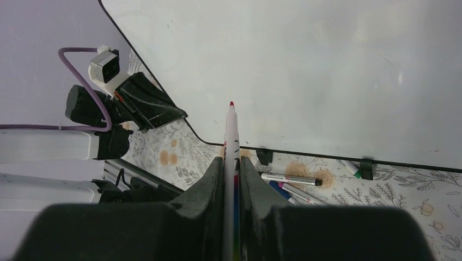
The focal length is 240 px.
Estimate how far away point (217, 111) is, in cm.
37.4
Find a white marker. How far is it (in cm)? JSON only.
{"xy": [345, 163], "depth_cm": 31.9}
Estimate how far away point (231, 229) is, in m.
0.094
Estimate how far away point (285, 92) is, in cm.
27.6
